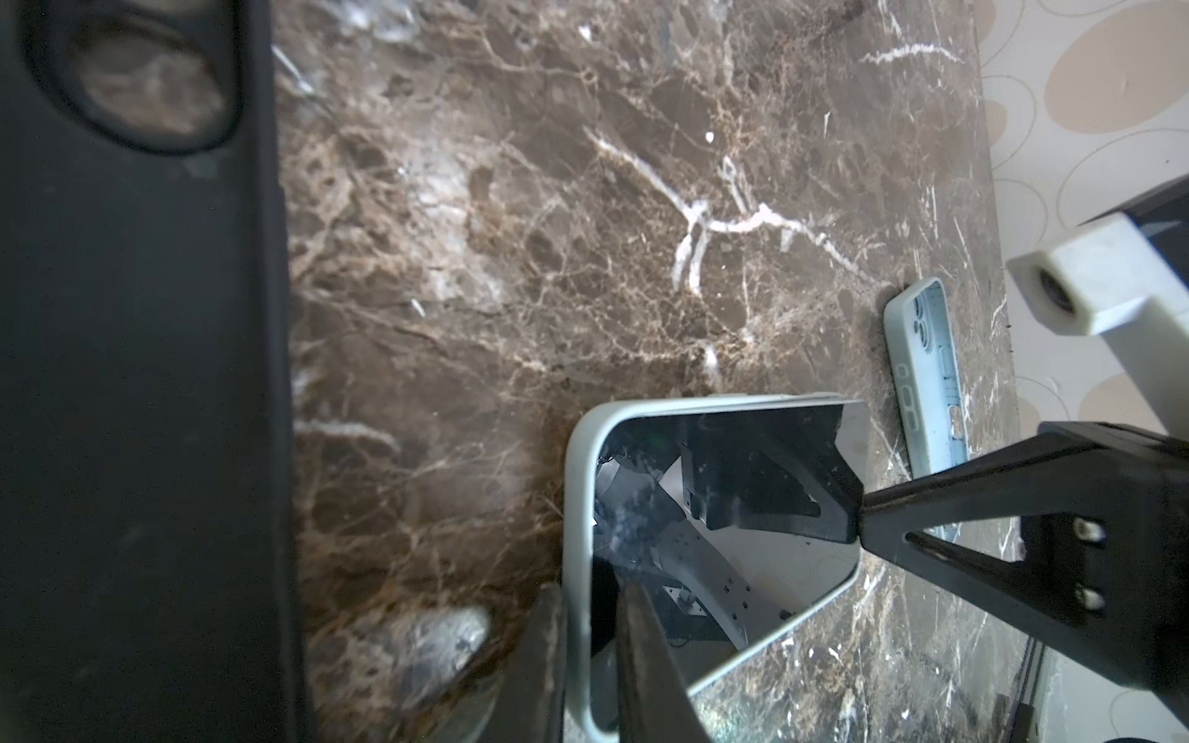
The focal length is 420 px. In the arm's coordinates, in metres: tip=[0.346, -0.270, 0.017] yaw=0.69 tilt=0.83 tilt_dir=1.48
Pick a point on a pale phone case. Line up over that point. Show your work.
Pale phone case: at (579, 490)
Spot straight below the gripper: (585, 612)
Offset right in the picture ≈ -0.003 m
Offset up in the picture ≈ 0.026 m
Picture right, in the arm's axes = (cos(yaw), sin(yaw)) = (cos(0.69), sin(0.69)) = (0.771, 0.637)
Picture up, in the arm's axes = (-sin(yaw), cos(yaw)) = (-0.637, 0.771)
Move = offset right × picture right + offset up × picture up = -0.003 × (0.771, 0.637) + 0.026 × (-0.637, 0.771) = (-0.019, 0.018) m
Target = tip + move = (0.346, -0.270) + (-0.019, 0.018) = (0.327, -0.252) m
Length of the move = √((-0.019)² + 0.018²) = 0.026 m
Lined up before the move (within 0.02 m)? 0.026 ≥ 0.02, so no
